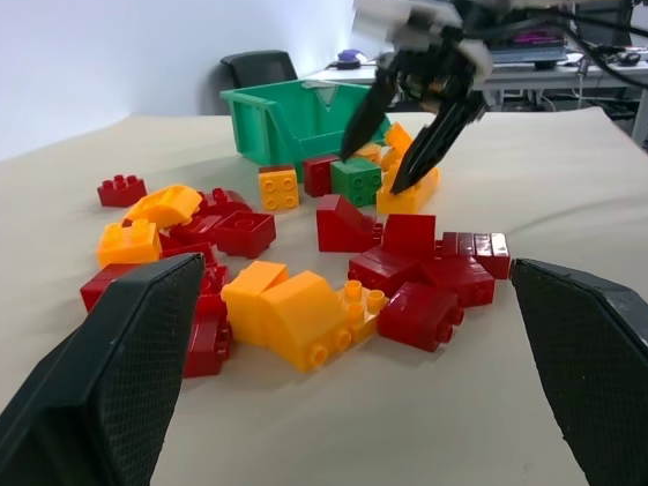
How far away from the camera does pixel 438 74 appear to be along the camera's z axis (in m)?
0.313

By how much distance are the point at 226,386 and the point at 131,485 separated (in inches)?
5.74

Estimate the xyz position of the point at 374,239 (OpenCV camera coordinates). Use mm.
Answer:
(34, -2, 303)

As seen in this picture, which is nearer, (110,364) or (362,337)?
(110,364)

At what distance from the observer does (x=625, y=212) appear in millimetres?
344

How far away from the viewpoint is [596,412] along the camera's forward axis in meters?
0.073

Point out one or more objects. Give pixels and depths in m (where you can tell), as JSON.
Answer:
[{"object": "worktop", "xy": [603, 195]}, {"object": "green block", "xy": [357, 179], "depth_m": 0.371}, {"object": "teal bin", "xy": [285, 120]}]

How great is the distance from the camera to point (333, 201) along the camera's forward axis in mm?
310

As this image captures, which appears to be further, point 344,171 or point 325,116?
point 325,116

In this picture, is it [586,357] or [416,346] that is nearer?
[586,357]

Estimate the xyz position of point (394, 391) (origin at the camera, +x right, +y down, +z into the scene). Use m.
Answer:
(0.031, 0.065, 0.199)

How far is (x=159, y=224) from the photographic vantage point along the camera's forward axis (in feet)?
1.074

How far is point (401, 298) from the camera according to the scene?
0.232 metres

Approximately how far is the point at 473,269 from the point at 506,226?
0.337 feet

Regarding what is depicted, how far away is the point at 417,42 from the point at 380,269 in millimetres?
157

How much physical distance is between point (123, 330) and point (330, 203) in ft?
0.810

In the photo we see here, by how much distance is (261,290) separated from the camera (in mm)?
222

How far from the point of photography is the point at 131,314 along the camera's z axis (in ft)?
0.225
